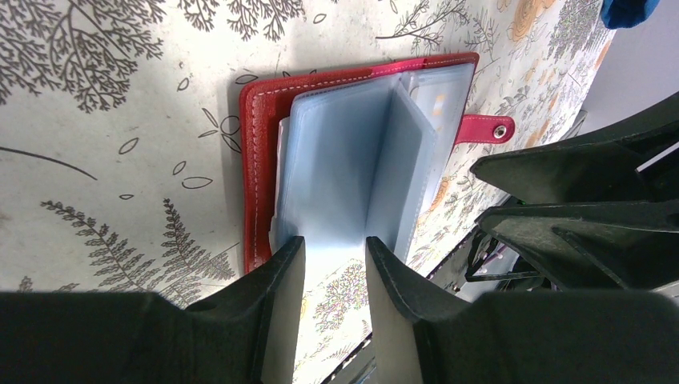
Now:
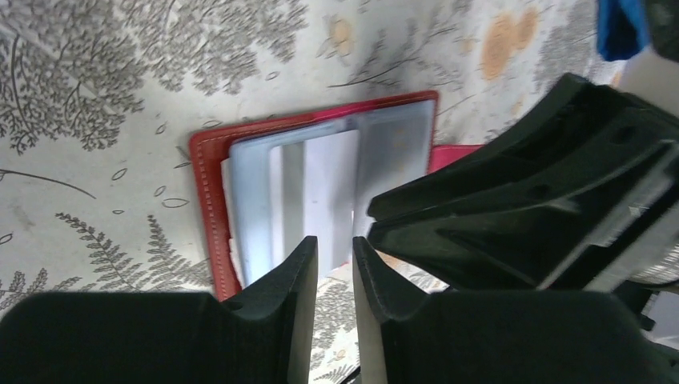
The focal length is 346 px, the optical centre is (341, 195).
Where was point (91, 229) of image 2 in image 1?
[91, 220]
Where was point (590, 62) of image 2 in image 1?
[593, 28]
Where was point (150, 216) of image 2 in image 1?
[167, 200]
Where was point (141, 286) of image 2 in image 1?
[153, 287]
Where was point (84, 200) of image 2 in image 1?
[81, 182]
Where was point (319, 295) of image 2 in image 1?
[337, 277]
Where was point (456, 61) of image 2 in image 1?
[493, 17]
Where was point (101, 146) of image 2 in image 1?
[104, 106]
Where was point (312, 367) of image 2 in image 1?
[319, 350]
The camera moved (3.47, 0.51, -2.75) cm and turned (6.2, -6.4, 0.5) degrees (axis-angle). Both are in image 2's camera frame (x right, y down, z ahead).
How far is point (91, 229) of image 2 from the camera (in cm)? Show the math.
Match in image 1: (91, 220)
Lens distortion: small
Without the rotation = (91, 220) rotated by (-6.2, 6.4, -0.5) degrees = (143, 257)
Disparity in x = 143 - 91 = 52 px
Pixels from centre = 143 - 341 = -198 px
Depth = (focal length × move right - pixels from centre × move ahead) / disparity = (346 × 3.47 - (-198) × (-2.75)) / 52 = (1200.62 - 544.5) / 52 = 656.12 / 52 = 12.6 cm
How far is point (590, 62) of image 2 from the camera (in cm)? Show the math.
Match in image 1: (593, 28)
Lens distortion: small
Without the rotation = (593, 28) rotated by (-6.2, 6.4, -0.5) degrees = (642, 57)
Disparity in x = 642 - 590 = 52 px
Pixels from centre = 642 - 341 = 301 px
Depth = (focal length × move right - pixels from centre × move ahead) / disparity = (346 × 3.47 - 301 × (-2.75)) / 52 = (1200.62 - (-827.75)) / 52 = 2028.37 / 52 = 39.0 cm
